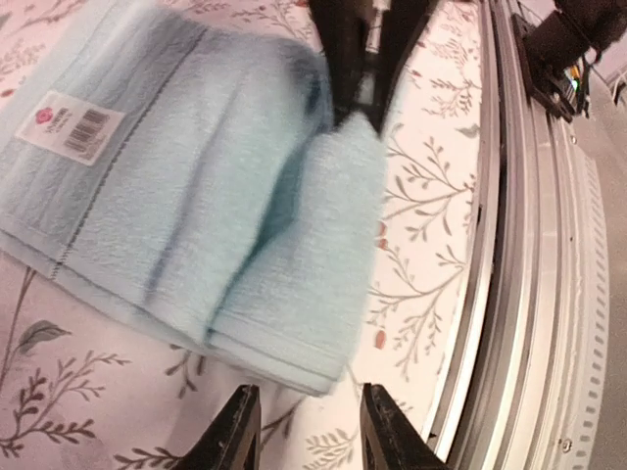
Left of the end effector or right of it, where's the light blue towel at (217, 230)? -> The answer is left.
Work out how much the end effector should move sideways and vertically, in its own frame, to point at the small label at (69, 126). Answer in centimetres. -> Go 11.9 cm left and 7.7 cm up.
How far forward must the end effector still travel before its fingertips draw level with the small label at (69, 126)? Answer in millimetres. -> Roughly 75 mm.
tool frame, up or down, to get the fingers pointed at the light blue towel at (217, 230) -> Go up.
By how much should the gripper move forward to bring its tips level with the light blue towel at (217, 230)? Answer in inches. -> 1.3 in more.
